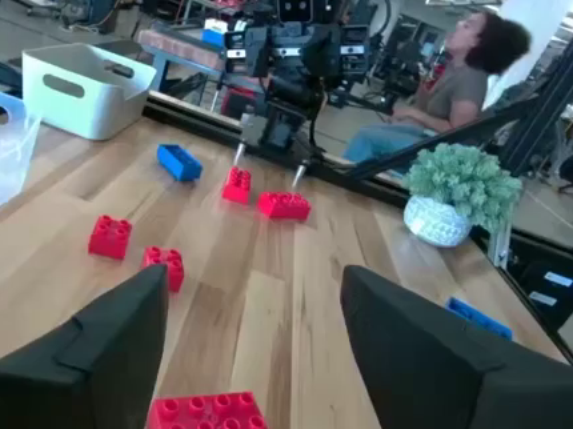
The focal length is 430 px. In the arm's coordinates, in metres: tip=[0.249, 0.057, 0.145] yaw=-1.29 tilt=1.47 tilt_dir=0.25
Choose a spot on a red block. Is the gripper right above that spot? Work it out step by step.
Red block: at (209, 419)
Going straight down, the gripper lands: below the picture
Offset right in the picture ≈ 0.026 m
Offset up in the picture ≈ 0.080 m
Picture right, in the arm's axes = (cos(yaw), sin(yaw)) = (cos(-1.29), sin(-1.29)) = (0.277, -0.961)
Picture up, in the arm's axes = (-sin(yaw), cos(yaw)) = (0.961, 0.277)
Move = offset right × picture right + offset up × picture up = 0.026 × (0.277, -0.961) + 0.080 × (0.961, 0.277) = (0.084, -0.003) m
Target = tip + move = (0.249, 0.057) + (0.084, -0.003) = (0.333, 0.054) m
Length of the move = √(0.084² + (-0.003)²) = 0.084 m
Lined up (within 0.02 m)? 0.084 ≥ 0.02, so no
